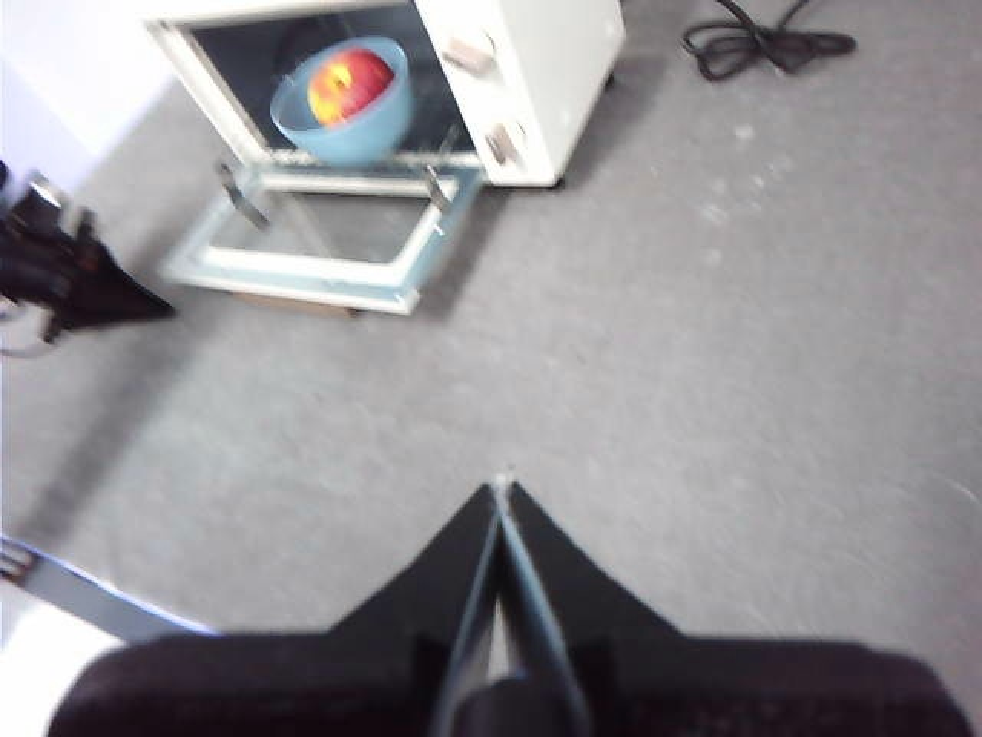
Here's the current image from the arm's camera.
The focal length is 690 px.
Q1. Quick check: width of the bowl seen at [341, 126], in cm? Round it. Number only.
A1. 12

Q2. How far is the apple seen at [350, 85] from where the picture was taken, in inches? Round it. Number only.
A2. 21

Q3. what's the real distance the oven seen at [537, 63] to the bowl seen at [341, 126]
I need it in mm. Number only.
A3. 157

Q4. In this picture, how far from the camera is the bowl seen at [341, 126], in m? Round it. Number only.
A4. 0.53

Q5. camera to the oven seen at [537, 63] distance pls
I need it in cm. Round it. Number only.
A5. 53

